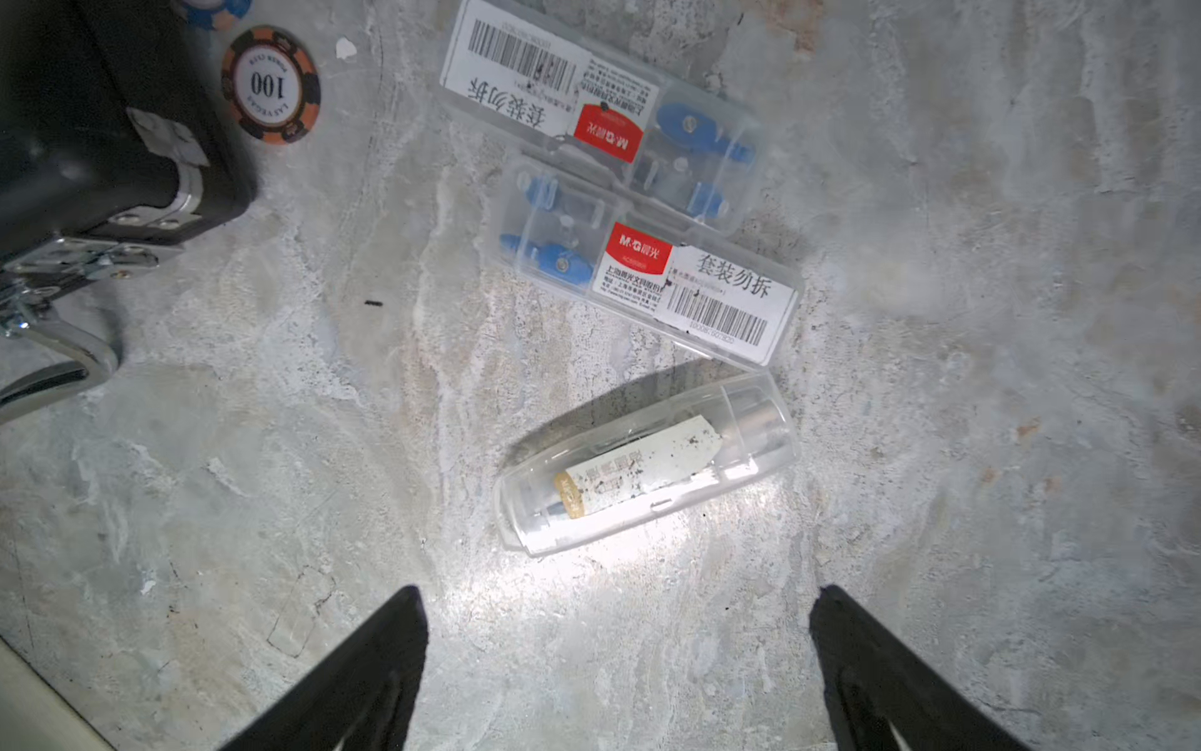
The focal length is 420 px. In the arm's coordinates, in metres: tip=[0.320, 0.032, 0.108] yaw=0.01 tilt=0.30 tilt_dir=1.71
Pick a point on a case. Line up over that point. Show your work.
Case: pixel (710, 439)
Spot straight below the gripper: (619, 465)
Gap right in the image ≈ 0.038 m
Gap up in the image ≈ 0.012 m
Image right, in the arm's axes = (cos(yaw), sin(yaw)) = (cos(0.01), sin(0.01)) = (1.000, 0.010)
Image up, in the arm's axes = (-sin(yaw), cos(yaw)) = (-0.010, 1.000)
Move = gap right · image right + gap up · image up = 0.038 · (1.000, 0.010) + 0.012 · (-0.010, 1.000) = (0.038, 0.012) m
Target = tip + move = (0.320, 0.032) + (0.038, 0.012) = (0.358, 0.044) m
Distance to move = √(0.038² + 0.012²) = 0.040 m
Lined up before moving (within 0.02 m)? 0.040 ≥ 0.02, so no
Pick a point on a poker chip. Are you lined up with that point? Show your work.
Poker chip: pixel (269, 74)
Spot straight below the gripper: (619, 465)
Gap right in the image ≈ -0.146 m
Gap up in the image ≈ 0.147 m
Image right, in the arm's axes = (cos(yaw), sin(yaw)) = (cos(0.01), sin(0.01)) = (1.000, 0.010)
Image up, in the arm's axes = (-sin(yaw), cos(yaw)) = (-0.010, 1.000)
Move = gap right · image right + gap up · image up = -0.146 · (1.000, 0.010) + 0.147 · (-0.010, 1.000) = (-0.147, 0.146) m
Target = tip + move = (0.320, 0.032) + (-0.147, 0.146) = (0.173, 0.178) m
Distance to move = √((-0.147)² + 0.146²) = 0.207 m
Lined up (within 0.02 m)? 0.207 ≥ 0.02, so no
